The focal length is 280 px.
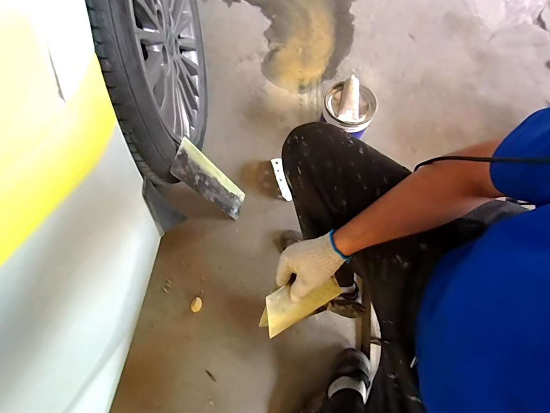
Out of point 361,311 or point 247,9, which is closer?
point 361,311

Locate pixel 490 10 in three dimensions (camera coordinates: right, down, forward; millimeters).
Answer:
(839, -762, 1089)

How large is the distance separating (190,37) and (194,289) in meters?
0.721

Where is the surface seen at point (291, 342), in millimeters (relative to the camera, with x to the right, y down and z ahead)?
(45, 365, 762)

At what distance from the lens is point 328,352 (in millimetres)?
760

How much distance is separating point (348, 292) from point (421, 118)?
644 millimetres

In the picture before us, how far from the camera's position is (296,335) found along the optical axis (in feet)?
2.530

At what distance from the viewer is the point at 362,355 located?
730 mm

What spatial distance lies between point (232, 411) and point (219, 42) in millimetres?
1158

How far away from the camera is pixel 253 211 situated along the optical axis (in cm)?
86.0

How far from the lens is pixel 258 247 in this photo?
832mm

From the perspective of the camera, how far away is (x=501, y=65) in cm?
100.8

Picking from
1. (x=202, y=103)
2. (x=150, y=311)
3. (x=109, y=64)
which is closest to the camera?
(x=109, y=64)

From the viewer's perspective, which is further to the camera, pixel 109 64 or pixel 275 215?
pixel 275 215

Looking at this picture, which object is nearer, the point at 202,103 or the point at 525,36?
the point at 202,103

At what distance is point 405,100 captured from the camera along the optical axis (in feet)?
3.148

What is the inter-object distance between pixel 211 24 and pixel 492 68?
1.033 m

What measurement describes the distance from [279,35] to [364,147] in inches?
31.66

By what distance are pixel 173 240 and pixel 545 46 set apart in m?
1.522

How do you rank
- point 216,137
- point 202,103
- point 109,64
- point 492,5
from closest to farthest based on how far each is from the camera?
point 109,64, point 202,103, point 216,137, point 492,5

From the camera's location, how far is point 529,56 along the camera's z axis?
1.038m

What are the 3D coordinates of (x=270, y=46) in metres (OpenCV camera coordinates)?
(-0.015, -0.591, 1.033)

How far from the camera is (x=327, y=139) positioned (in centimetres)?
44.0
